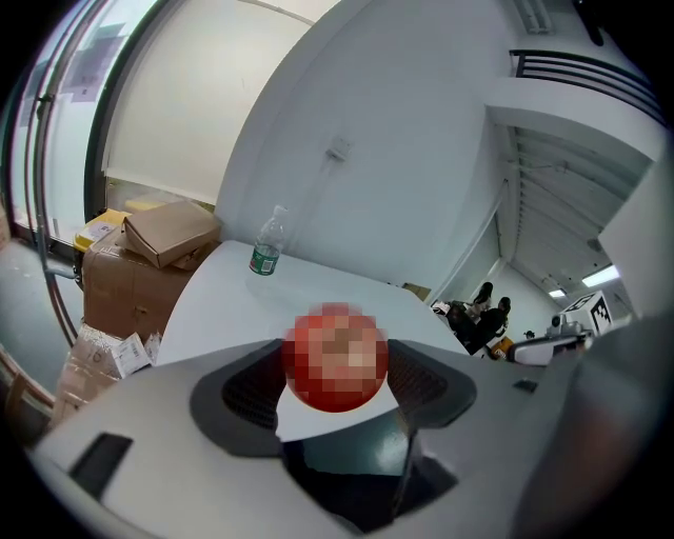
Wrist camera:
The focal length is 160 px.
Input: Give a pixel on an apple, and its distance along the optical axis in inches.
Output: (334, 357), 3.4 inches
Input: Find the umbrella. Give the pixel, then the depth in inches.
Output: I'd need a view that shows the umbrella, and this one doesn't.
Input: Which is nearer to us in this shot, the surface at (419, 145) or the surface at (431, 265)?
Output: Should be the surface at (419, 145).
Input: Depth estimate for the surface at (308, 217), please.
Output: Somewhere near 26.1 inches.
